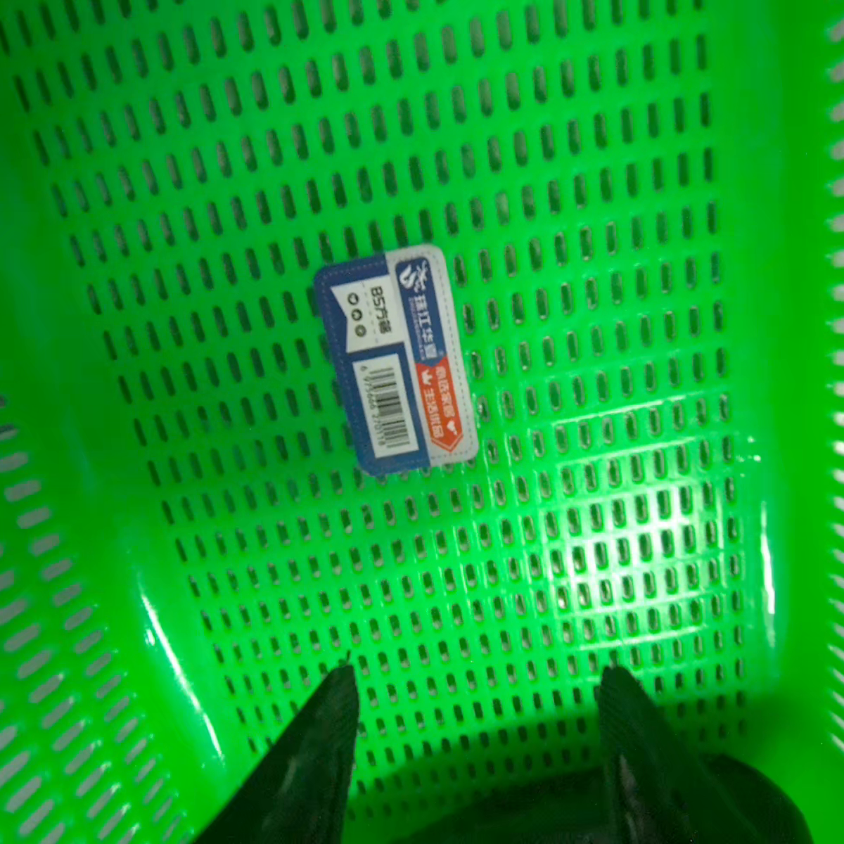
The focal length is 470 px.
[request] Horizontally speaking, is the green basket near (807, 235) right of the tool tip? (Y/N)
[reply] Y
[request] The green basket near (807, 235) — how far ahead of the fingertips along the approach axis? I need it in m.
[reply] 0.065 meters
